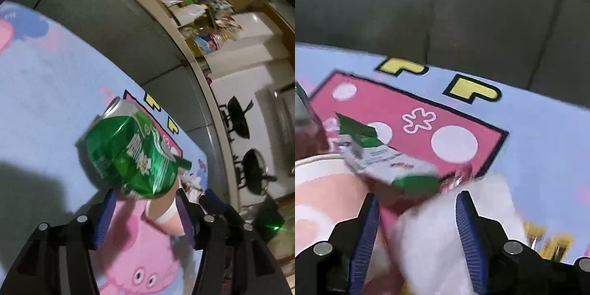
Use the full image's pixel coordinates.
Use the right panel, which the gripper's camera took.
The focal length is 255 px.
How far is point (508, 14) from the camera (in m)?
0.599
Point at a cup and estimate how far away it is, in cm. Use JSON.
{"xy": [307, 199], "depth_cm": 14.0}
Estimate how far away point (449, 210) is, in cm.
15.3
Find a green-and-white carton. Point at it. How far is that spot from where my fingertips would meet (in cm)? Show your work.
Where the fingertips would meet: pixel (418, 209), depth: about 12.9 cm
Green-and-white carton: pixel (390, 162), depth: about 16.2 cm
Forward = object depth - fingertip depth = 16.2 - 12.9 = 3.3 cm
Right of the fingertips: about -1.8 cm
Down from the fingertips: about -2.1 cm
Total distance = sqrt(forward^2 + right^2 + down^2) = sqrt(3.3^2 + (-1.8)^2 + (-2.1)^2) = 4.3 cm
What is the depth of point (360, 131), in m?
0.180
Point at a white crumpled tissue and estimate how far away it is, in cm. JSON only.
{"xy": [443, 241], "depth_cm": 14.4}
